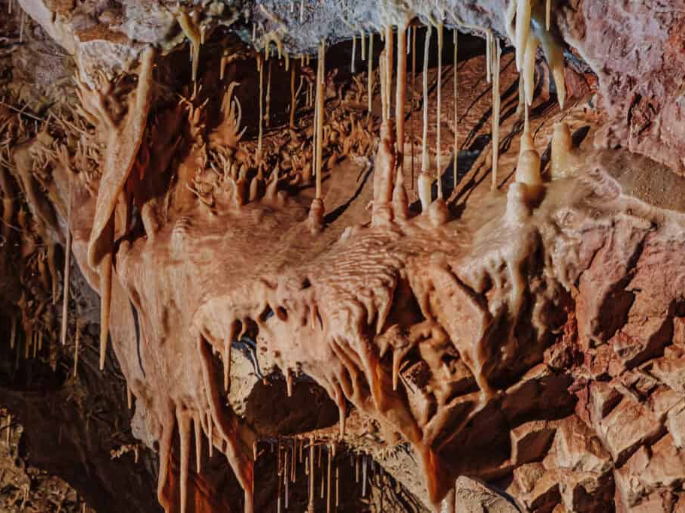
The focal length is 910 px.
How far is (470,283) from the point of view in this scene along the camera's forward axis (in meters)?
4.53

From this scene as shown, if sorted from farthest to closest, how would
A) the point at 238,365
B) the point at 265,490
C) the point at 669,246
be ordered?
the point at 265,490 > the point at 238,365 > the point at 669,246

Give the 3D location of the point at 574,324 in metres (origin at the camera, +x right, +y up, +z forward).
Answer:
(1.23, -0.36, 4.79)

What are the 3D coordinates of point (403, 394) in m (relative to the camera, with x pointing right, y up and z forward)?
(0.34, -0.77, 5.04)

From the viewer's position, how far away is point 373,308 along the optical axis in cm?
462

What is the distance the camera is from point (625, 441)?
513 centimetres

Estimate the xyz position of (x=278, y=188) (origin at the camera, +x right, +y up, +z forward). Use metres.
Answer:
(-0.42, 0.45, 5.98)

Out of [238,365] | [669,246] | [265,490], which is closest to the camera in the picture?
[669,246]

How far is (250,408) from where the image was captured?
236 inches

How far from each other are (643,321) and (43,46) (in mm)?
4735

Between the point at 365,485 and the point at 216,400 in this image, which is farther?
the point at 365,485

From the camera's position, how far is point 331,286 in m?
4.77

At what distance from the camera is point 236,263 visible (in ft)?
17.6

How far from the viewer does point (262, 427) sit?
6232 millimetres

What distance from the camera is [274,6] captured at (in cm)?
564

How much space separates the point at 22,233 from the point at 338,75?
9.31 ft

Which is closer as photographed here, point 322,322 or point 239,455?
point 322,322

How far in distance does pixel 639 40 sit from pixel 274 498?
17.5 ft

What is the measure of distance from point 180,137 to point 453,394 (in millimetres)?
2553

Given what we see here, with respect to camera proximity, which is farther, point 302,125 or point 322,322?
point 302,125

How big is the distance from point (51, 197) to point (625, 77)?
4.34 m

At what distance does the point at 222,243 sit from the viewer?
219 inches

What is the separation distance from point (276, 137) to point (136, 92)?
1.00m
